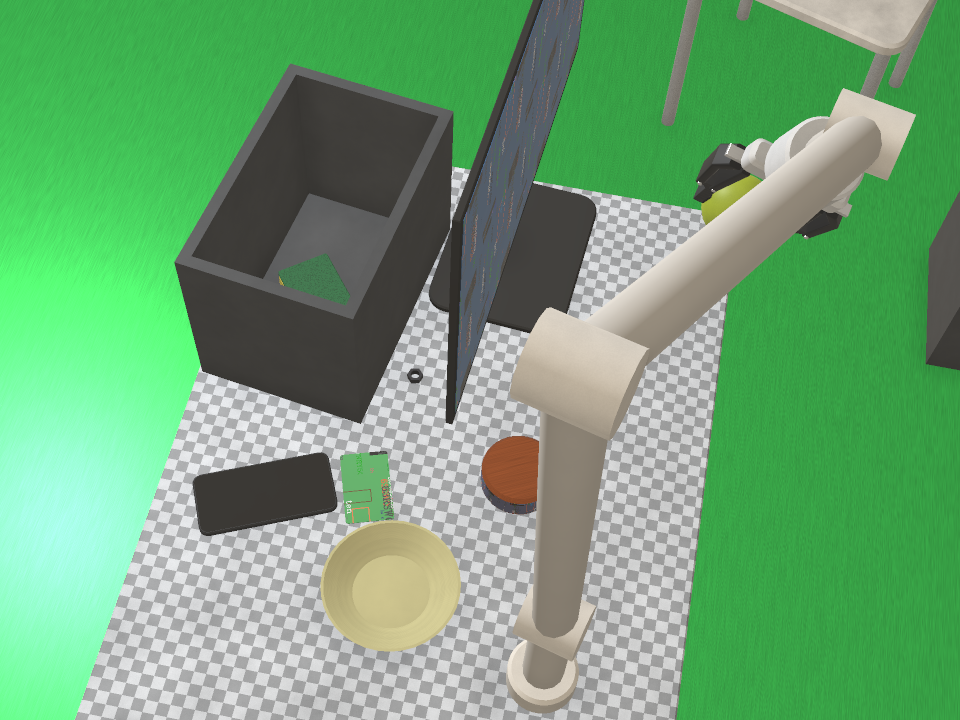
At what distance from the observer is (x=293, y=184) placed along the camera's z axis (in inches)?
66.91

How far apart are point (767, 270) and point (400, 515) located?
1499mm

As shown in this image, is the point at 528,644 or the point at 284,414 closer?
the point at 528,644

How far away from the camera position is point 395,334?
1.63 m

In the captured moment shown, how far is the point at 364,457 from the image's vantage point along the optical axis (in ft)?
5.18

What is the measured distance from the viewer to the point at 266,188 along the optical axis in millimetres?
1609

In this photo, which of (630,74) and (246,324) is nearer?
(246,324)

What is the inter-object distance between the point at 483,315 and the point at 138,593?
479 mm

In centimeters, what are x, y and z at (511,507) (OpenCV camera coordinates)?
(3.5, 16.3, 153.1)

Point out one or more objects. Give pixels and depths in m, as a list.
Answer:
- can [511, 474]: 1.535 m
- monitor [503, 200]: 1.461 m

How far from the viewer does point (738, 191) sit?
4.450 feet

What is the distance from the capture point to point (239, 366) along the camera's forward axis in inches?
62.49

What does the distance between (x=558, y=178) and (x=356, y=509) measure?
153.0cm

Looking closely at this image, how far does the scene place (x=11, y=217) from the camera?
9.293ft

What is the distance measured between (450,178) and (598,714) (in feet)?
2.12

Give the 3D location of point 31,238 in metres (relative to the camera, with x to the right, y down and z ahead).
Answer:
(-0.907, -0.246, 2.807)

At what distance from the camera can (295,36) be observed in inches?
123.04

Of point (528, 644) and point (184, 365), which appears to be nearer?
point (528, 644)
